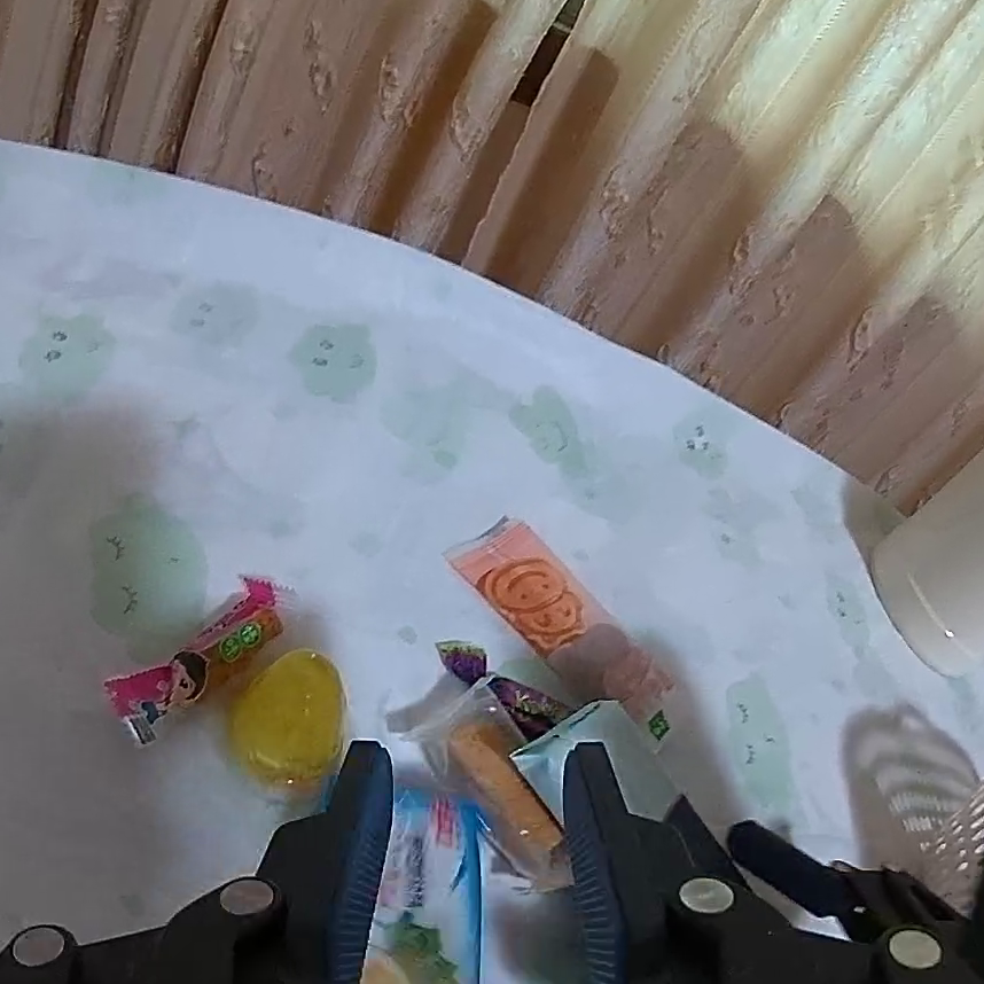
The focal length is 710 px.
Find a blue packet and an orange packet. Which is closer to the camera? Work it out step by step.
Blue packet: at (438, 866), depth ≈ 19.7 cm
Orange packet: at (515, 571), depth ≈ 29.6 cm
Depths: 19.7 < 29.6
Closer to the camera: blue packet
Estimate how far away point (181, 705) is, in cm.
20.3
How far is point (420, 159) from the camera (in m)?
0.70
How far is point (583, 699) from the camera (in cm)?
27.7
